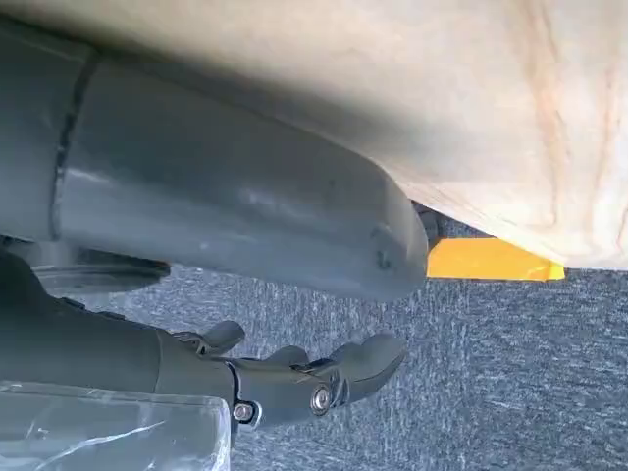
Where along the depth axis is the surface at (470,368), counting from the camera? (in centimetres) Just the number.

70.4

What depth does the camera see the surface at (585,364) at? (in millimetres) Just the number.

621

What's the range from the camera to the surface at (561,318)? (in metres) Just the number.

0.640

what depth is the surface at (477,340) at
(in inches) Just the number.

27.6

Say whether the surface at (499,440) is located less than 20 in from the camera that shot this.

No.

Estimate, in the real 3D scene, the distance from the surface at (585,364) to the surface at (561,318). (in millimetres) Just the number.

69

